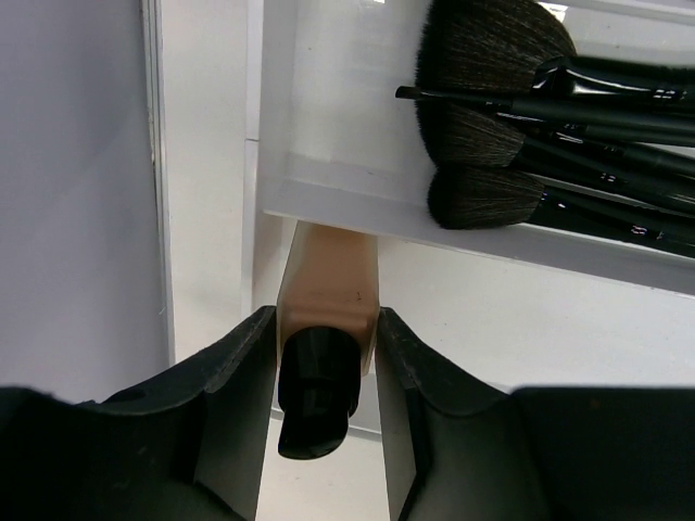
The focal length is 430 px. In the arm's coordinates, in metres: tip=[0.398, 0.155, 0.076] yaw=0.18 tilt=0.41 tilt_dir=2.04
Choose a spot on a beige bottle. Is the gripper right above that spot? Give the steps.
Beige bottle: pixel (329, 288)
Spot straight below the gripper: (327, 315)
Gap right in the picture ≈ 0.002 m
Gap up in the picture ≈ 0.015 m
Picture right, in the arm's axes = (cos(yaw), sin(yaw)) = (cos(0.18), sin(0.18)) = (0.984, 0.179)
Picture up, in the arm's axes = (-sin(yaw), cos(yaw)) = (-0.179, 0.984)
Move = gap right * picture right + gap up * picture up = 0.002 * (0.984, 0.179) + 0.015 * (-0.179, 0.984) = (-0.001, 0.015) m
Goal = tip + move = (0.398, 0.155) + (-0.001, 0.015) = (0.397, 0.170) m
Length of the move = sqrt((-0.001)^2 + 0.015^2) = 0.015 m
Lined up (within 0.02 m)? 0.015 < 0.02, so yes
